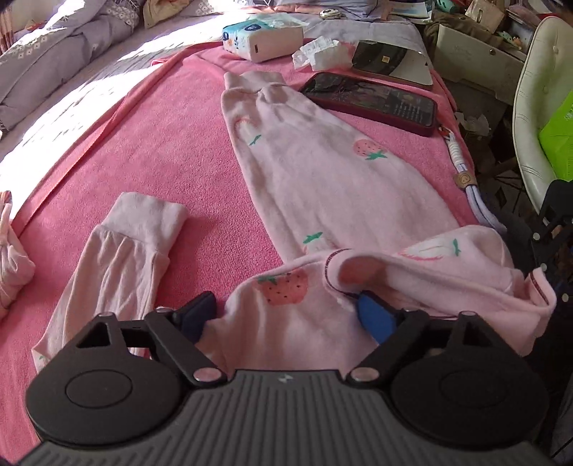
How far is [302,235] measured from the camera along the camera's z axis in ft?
0.60

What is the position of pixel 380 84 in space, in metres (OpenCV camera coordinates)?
(0.118, -0.192, 0.292)

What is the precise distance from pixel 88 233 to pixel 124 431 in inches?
8.83

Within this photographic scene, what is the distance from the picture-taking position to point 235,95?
0.27 m

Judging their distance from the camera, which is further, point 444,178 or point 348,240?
point 444,178

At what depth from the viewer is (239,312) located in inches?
4.87

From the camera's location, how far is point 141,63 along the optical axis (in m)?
0.45

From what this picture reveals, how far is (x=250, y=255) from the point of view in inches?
7.02

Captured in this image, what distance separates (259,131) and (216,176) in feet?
0.20

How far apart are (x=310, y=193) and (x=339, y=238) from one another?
0.05 metres

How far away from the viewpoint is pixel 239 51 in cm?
37.0

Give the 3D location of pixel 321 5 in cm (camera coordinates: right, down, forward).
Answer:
(9.4, -65.3, 55.5)

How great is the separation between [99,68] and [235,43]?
1.485 feet

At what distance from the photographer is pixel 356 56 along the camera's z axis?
1.150 feet

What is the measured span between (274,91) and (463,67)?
76.7 cm

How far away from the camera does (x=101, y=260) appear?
0.533 ft

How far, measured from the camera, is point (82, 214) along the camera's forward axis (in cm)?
21.2

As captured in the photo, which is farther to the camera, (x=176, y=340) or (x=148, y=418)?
(x=176, y=340)

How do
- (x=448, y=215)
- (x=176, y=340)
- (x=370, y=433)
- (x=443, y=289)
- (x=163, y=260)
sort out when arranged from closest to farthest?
1. (x=370, y=433)
2. (x=176, y=340)
3. (x=443, y=289)
4. (x=163, y=260)
5. (x=448, y=215)

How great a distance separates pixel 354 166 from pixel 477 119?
0.92 meters

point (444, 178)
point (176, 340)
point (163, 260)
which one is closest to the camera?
point (176, 340)

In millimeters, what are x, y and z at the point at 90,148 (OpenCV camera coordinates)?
(-262, -113, 271)

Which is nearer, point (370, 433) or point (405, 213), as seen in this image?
point (370, 433)
